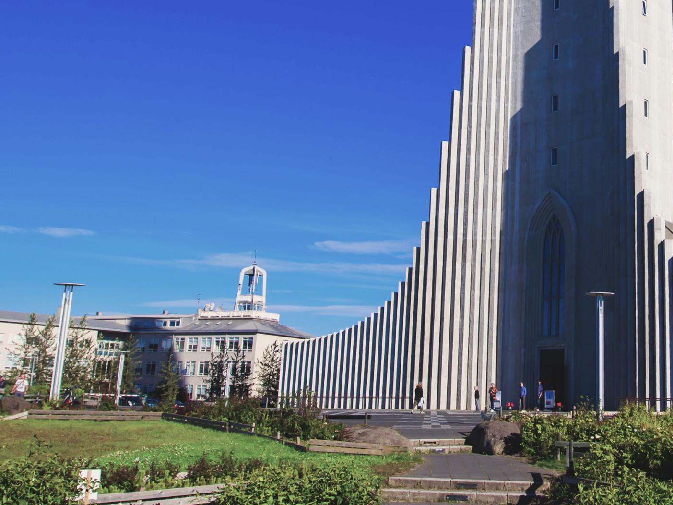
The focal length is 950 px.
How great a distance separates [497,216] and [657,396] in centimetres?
1319

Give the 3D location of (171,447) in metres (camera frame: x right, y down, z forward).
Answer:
(-3.34, 4.11, 22.18)

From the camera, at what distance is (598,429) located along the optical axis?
65.8 ft

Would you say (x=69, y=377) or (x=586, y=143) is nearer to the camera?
(x=586, y=143)

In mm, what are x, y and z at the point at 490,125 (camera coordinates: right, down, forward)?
(8004, -6524, 48026)

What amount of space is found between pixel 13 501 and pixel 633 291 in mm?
33570

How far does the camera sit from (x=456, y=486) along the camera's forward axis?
663 inches

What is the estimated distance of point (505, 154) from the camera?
47.9 meters

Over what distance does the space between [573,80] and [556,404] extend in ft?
52.3

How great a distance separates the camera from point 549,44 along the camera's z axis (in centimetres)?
4733

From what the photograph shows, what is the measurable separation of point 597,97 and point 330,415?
19.3m

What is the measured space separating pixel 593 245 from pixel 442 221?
27.0 feet

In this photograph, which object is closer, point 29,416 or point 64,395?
point 29,416

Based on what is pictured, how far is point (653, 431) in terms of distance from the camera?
17136mm

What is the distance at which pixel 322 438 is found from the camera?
2427cm

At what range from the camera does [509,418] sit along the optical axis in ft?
94.0

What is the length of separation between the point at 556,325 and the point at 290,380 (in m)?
18.1

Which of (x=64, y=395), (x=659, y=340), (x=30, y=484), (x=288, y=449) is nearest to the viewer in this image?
(x=30, y=484)

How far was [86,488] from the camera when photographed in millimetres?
12498

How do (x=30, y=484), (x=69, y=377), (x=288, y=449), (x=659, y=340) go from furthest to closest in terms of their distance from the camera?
(x=69, y=377)
(x=659, y=340)
(x=288, y=449)
(x=30, y=484)

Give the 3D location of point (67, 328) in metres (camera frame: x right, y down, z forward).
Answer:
(-18.18, 4.99, 72.69)

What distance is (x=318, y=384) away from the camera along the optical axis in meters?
54.5

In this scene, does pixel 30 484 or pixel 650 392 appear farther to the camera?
pixel 650 392
